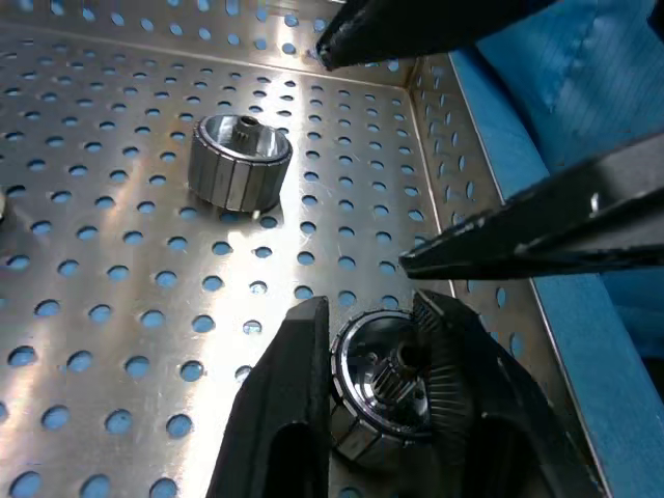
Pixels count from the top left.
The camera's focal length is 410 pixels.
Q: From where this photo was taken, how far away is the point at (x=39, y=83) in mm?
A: 203 millimetres
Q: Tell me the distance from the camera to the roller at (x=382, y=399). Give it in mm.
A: 93 millimetres
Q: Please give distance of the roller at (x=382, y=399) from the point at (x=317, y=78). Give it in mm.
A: 214 millimetres
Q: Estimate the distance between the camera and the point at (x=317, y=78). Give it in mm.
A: 252 millimetres
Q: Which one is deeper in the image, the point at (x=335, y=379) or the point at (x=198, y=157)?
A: the point at (x=198, y=157)
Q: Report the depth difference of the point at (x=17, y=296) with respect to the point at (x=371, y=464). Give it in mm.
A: 31 millimetres
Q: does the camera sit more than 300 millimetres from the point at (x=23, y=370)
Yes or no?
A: no
